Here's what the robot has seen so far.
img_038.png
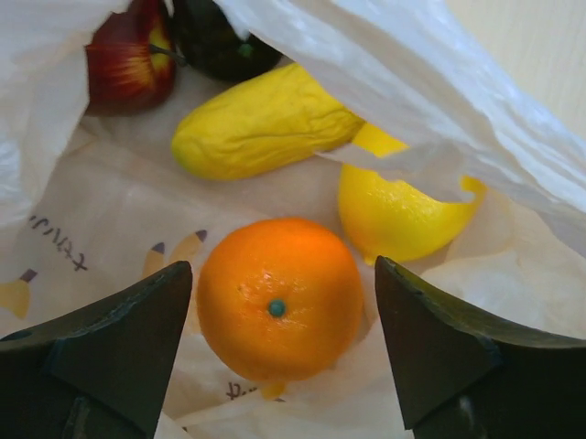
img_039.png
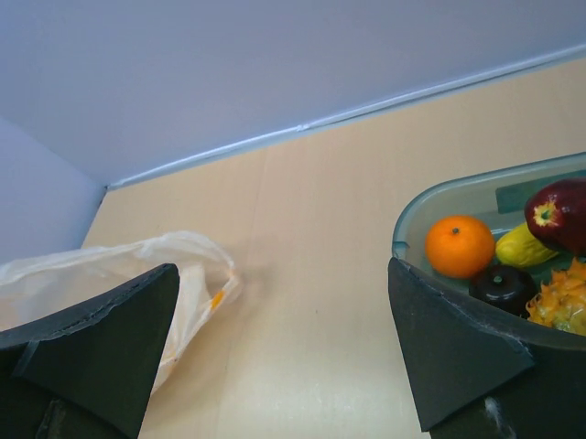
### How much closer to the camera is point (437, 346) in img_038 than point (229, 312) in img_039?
48.3 centimetres.

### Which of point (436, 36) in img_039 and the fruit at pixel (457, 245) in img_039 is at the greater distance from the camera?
Point (436, 36) in img_039.

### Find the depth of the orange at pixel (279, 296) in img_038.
12.6 centimetres.

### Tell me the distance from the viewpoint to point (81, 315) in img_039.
9.2 centimetres.

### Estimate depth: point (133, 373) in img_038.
9.8 centimetres.

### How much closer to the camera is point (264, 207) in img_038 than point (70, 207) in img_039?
77.4 centimetres.

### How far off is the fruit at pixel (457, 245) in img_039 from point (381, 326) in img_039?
14.0 centimetres.

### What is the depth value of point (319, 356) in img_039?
46.4 centimetres.

